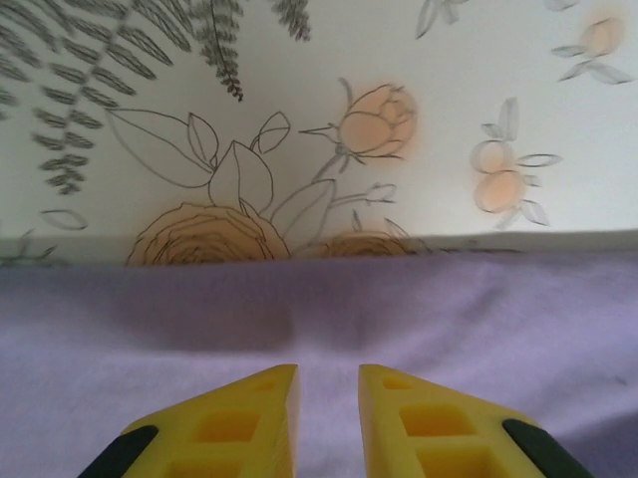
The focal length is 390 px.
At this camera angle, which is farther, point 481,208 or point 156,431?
point 481,208

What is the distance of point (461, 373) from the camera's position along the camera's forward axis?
0.111 meters

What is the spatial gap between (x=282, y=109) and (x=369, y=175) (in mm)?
27

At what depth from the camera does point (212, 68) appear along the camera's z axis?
84 millimetres

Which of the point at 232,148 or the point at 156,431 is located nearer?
the point at 156,431

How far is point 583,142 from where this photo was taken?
0.102m

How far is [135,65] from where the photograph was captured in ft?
0.268

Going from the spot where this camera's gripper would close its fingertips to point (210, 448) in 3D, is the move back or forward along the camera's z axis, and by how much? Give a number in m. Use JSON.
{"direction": "back", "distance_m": 0.035}

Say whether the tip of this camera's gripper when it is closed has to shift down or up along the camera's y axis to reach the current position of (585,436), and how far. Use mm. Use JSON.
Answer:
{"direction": "down", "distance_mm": 30}

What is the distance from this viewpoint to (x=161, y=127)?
0.087 m

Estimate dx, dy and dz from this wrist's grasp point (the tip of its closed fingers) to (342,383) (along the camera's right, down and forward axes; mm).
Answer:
(4, 6, 14)

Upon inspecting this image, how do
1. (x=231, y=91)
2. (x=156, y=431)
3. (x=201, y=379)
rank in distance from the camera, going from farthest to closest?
(x=201, y=379) > (x=231, y=91) > (x=156, y=431)

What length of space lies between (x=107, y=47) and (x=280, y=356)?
0.082 metres

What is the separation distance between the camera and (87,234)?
93 millimetres

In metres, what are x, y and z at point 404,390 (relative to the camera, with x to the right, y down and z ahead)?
(0.016, 0.029, 0.075)

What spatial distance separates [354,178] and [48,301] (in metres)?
0.083

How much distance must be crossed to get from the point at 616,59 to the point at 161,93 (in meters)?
0.110

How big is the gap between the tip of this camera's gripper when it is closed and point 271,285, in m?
0.028

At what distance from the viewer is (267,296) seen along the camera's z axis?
3.98 inches

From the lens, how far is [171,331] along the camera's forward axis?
10.2cm

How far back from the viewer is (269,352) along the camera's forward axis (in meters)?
0.104

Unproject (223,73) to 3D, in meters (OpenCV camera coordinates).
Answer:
(-0.022, -0.036, 0.085)

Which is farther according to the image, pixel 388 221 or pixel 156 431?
pixel 388 221

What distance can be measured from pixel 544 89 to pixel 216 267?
3.70 inches

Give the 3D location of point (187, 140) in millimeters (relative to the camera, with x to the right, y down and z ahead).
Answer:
(-31, -23, 88)

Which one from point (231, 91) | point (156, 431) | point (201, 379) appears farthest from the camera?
point (201, 379)

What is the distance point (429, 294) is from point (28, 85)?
10.5 centimetres
